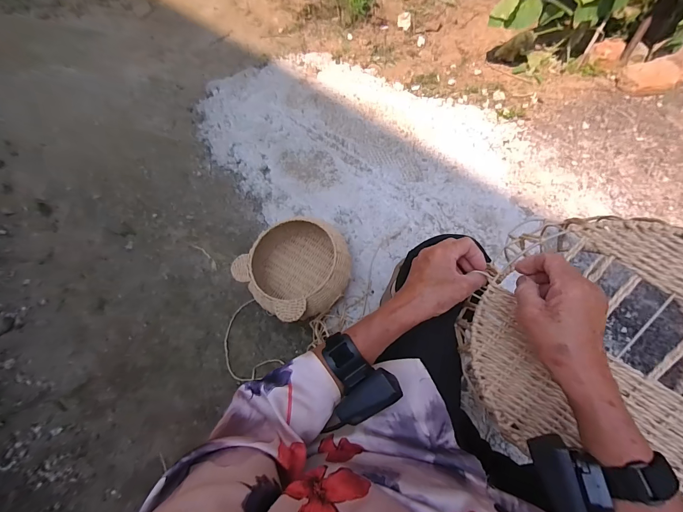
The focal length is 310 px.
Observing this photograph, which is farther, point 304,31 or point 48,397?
point 304,31

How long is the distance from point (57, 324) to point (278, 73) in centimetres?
134.0

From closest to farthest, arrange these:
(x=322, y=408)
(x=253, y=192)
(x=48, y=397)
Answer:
1. (x=322, y=408)
2. (x=48, y=397)
3. (x=253, y=192)

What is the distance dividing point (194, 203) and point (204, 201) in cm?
3.4

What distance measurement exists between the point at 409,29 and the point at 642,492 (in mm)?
1963

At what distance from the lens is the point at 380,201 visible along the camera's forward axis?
1.11 meters

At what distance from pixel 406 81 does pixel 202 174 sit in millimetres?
1006

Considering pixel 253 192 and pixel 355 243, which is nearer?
pixel 355 243

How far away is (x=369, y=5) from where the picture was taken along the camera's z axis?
177.6cm

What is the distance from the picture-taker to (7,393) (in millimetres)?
856

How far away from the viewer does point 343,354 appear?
1.120ft

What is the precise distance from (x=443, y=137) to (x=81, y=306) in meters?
1.40

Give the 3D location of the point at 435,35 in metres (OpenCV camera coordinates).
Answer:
(0.484, -1.138, 1.619)

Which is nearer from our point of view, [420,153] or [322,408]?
[322,408]

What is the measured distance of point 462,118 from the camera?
131.8 cm

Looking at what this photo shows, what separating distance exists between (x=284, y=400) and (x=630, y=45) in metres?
2.03

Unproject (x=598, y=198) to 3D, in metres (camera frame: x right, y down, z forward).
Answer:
(0.906, -0.203, 1.105)

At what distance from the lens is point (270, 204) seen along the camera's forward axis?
3.763ft

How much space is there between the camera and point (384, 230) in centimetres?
106.0

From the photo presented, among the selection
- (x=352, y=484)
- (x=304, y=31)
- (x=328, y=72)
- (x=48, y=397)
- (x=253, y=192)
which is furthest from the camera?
(x=304, y=31)

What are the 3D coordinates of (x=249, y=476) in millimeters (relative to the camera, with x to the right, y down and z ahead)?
(-73, 175, 249)

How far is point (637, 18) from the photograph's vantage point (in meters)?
1.54

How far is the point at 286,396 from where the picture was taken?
1.078 feet
